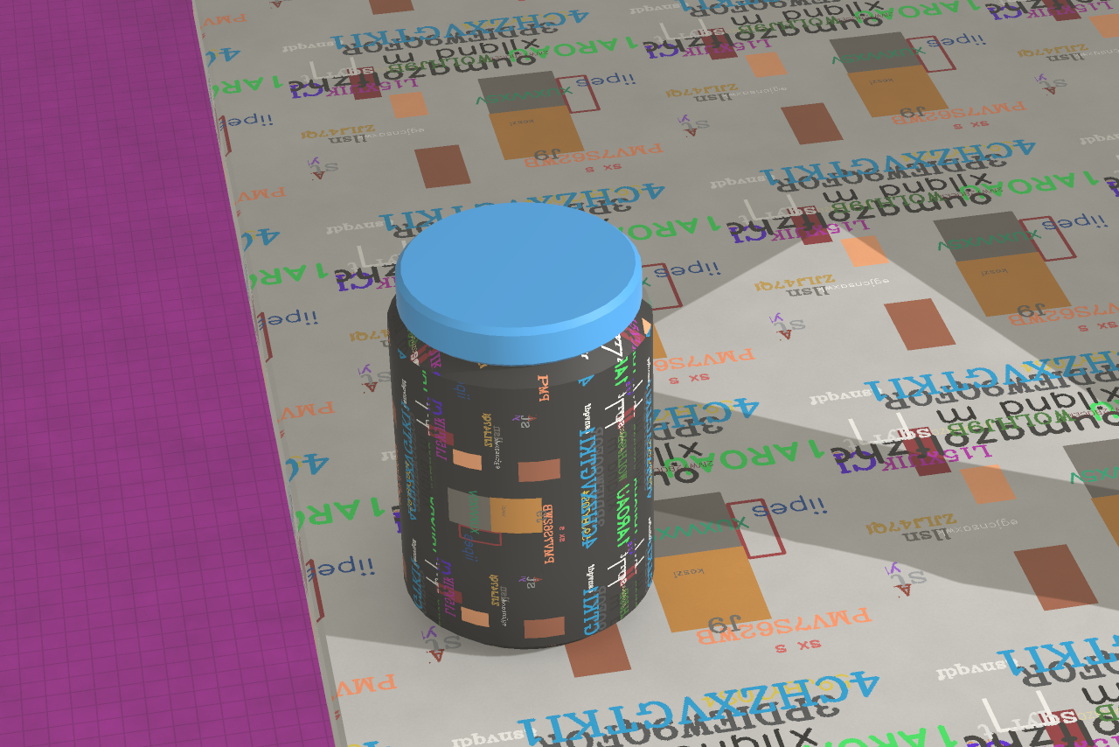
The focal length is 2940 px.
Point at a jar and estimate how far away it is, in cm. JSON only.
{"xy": [524, 423], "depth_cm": 95.4}
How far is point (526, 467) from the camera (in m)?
0.964
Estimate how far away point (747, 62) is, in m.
1.363
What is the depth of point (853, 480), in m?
1.092
